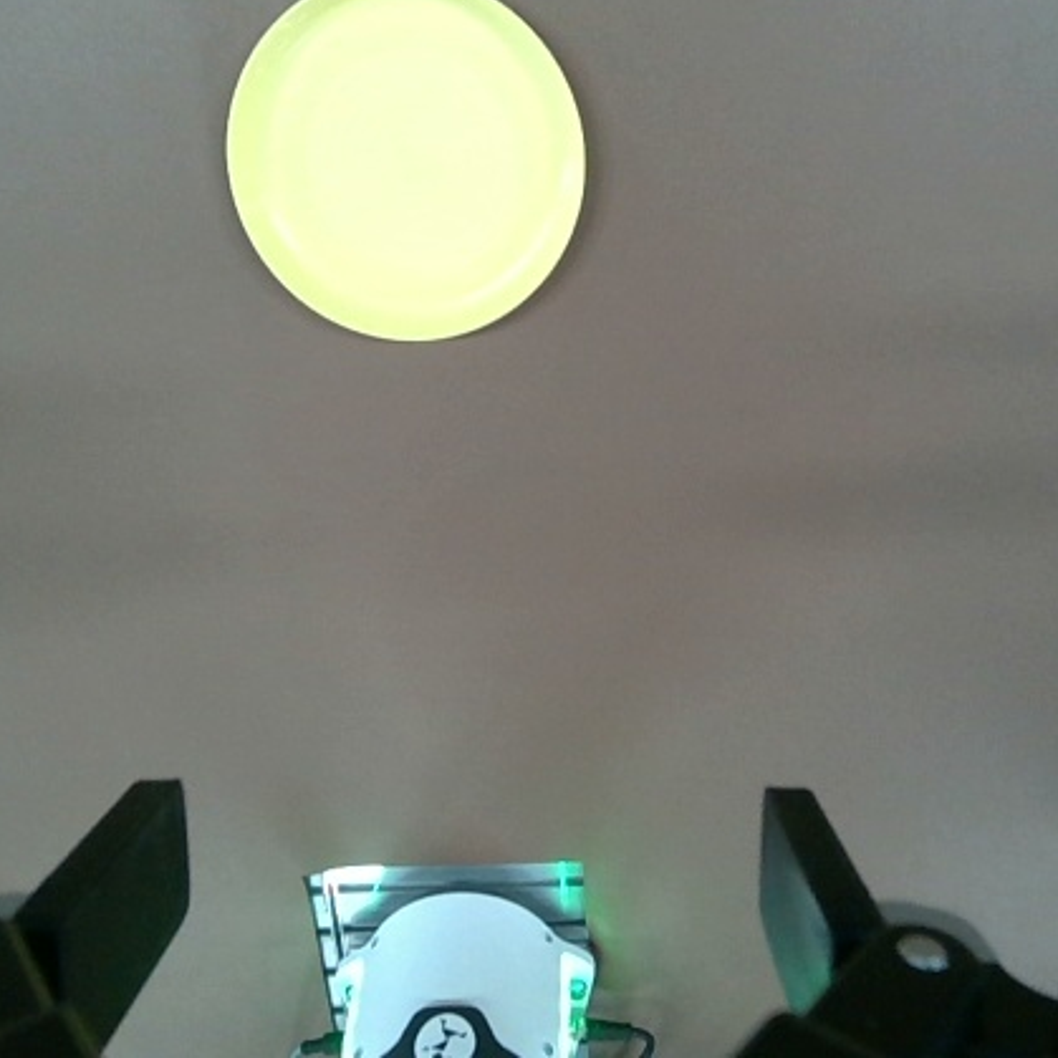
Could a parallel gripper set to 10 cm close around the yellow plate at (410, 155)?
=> nope
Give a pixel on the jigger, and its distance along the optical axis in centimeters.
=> not in frame
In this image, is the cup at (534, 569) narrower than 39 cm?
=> not in the image
